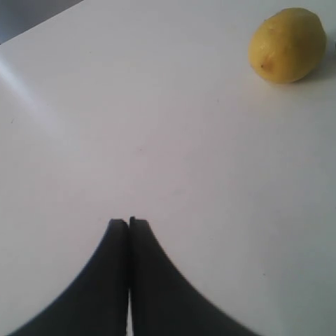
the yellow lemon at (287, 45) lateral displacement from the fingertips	right: 12.4 centimeters
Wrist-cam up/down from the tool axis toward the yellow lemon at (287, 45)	up
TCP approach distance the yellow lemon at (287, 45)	17.8 centimeters
